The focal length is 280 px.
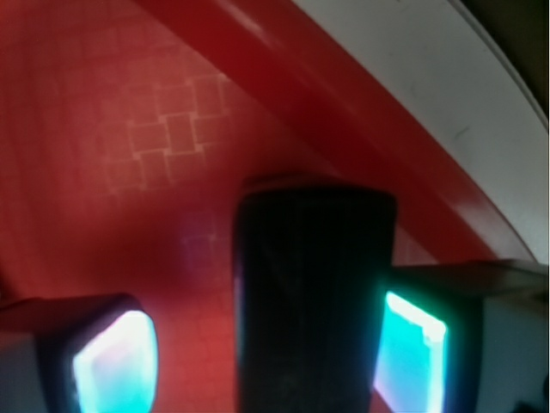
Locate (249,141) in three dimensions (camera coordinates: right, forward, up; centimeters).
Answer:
(-0.3, 8.1, 2.0)

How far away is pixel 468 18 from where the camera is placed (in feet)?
0.242

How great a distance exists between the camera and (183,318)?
9.3 cm

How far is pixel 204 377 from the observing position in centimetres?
10.0

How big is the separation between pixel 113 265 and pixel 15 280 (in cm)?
3.5

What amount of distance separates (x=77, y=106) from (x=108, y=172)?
0.020m

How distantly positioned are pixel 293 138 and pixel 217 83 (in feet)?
0.085

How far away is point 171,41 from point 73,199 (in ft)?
0.175

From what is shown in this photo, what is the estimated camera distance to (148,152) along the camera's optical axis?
3.16 inches

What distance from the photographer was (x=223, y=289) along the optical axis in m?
0.092

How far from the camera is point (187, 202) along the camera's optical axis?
84 millimetres

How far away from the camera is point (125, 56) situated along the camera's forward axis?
7.4cm

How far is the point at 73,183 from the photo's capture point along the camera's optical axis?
0.266ft

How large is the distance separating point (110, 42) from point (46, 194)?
0.156ft

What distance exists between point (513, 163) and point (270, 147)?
7.7 centimetres

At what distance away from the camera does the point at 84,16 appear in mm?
70

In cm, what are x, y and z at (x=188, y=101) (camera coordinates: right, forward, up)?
(-2.0, 7.8, 3.0)

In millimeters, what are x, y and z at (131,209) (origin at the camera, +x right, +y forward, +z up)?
(-39, 84, 0)
